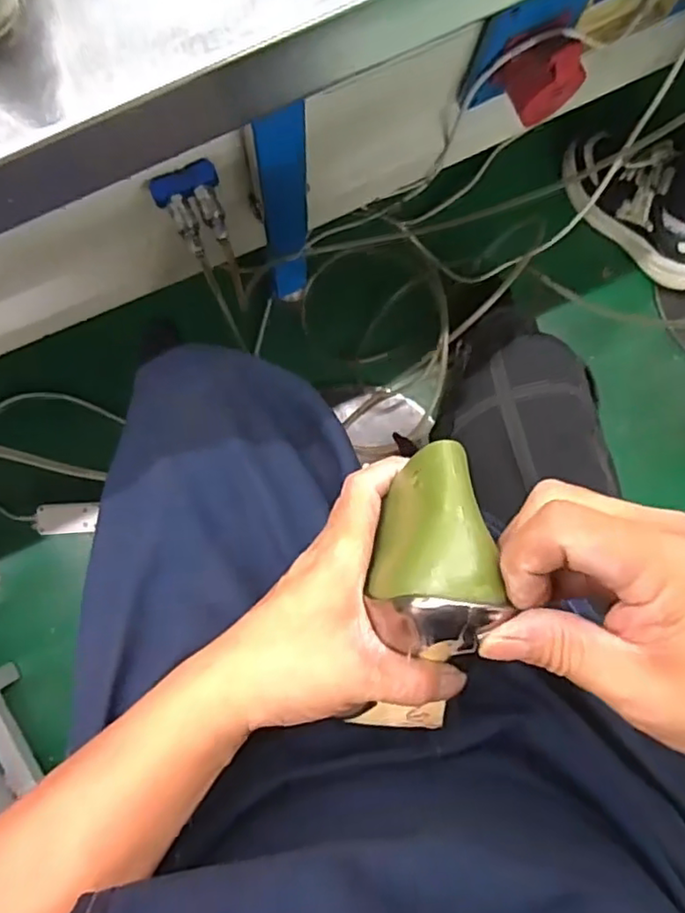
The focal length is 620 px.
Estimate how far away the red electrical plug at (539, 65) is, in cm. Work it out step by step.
Edges: (505, 94), (583, 45)
Real size ~ 9.4 cm
Size in pixels = sqrt((583 - 505)**2 + (94 - 45)**2) = 92 px
Distance from the camera = focal length * real size / size in pixels = 620 * 9.4 / 92 = 63.3 cm
